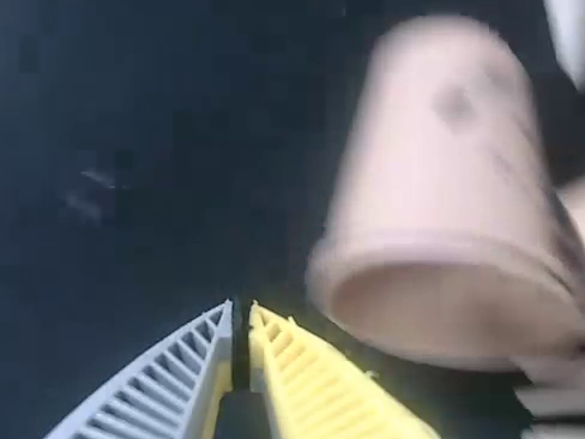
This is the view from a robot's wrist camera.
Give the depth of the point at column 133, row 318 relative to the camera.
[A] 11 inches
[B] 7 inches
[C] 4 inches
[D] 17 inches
[A] 11 inches
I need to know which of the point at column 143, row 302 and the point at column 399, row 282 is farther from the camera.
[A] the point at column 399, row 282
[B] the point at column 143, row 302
[B] the point at column 143, row 302
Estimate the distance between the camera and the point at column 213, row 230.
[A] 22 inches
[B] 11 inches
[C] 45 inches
[B] 11 inches
